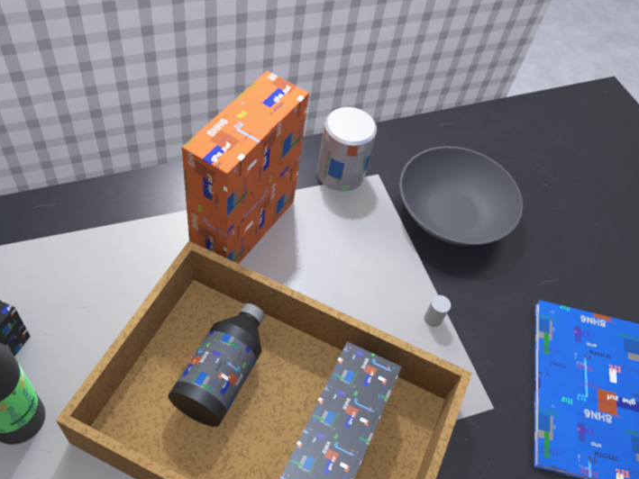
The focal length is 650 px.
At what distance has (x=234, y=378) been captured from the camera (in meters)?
0.740

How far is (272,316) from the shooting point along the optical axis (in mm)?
850

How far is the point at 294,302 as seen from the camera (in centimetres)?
79.9

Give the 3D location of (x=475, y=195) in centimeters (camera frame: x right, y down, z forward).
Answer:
(24.1, -6.8, 101.3)

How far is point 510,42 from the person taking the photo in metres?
1.424

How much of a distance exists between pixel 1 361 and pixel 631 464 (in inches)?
28.10

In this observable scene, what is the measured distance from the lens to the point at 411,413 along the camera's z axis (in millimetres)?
799

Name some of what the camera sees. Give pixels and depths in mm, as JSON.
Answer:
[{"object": "bowl", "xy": [460, 195], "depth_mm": 1012}, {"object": "cylinder", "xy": [437, 311], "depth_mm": 844}, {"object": "book", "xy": [597, 401], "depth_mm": 830}, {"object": "can", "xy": [345, 149], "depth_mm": 913}]

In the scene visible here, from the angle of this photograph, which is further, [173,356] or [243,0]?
[243,0]

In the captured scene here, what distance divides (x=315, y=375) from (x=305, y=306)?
0.296ft

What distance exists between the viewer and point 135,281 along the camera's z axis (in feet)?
2.831

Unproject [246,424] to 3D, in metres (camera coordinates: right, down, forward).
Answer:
(-0.086, 0.218, 0.767)

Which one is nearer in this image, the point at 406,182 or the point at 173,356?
the point at 173,356

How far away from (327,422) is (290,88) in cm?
39.5

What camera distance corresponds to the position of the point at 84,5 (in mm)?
993

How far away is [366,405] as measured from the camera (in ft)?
2.362

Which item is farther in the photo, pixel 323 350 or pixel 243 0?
pixel 243 0

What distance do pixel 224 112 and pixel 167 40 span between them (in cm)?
41.3
